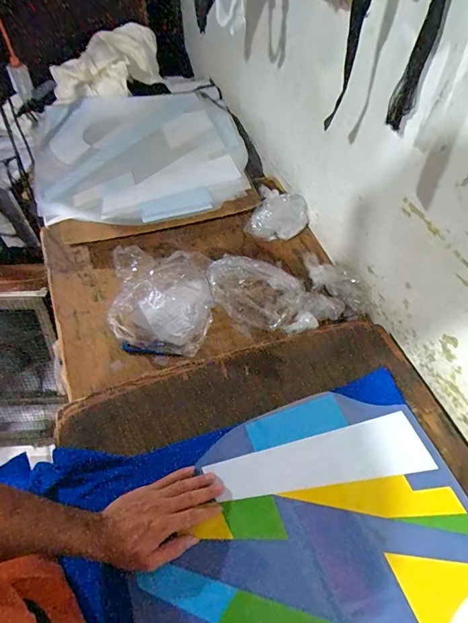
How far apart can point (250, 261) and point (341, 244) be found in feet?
0.749

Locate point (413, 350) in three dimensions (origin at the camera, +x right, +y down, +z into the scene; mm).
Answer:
(331, 71, 703)

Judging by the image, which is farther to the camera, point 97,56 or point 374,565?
point 97,56

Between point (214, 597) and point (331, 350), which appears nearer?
point (214, 597)

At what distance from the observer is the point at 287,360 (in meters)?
0.700

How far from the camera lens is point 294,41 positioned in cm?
76.2

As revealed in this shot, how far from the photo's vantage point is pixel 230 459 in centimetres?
59.0

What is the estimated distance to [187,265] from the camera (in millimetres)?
695

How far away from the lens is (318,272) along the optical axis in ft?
2.675

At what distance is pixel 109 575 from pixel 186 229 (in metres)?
0.665

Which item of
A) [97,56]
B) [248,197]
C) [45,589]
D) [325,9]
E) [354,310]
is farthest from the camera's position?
[97,56]

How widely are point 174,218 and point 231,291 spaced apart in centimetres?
23.1

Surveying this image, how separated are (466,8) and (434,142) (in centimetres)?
14.3

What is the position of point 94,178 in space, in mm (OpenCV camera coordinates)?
(-335, -321, 919)

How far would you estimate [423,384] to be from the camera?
660mm

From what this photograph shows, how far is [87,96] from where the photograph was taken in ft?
3.599

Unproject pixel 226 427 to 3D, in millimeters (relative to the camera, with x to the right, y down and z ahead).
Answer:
(-11, 188, 615)

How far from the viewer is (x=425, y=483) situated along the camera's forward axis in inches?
22.57

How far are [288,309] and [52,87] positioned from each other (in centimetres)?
93.7

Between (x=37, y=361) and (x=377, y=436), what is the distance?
1.195m

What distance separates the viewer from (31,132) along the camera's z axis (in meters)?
1.111

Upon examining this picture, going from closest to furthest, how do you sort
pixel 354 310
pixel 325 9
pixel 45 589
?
pixel 45 589, pixel 325 9, pixel 354 310
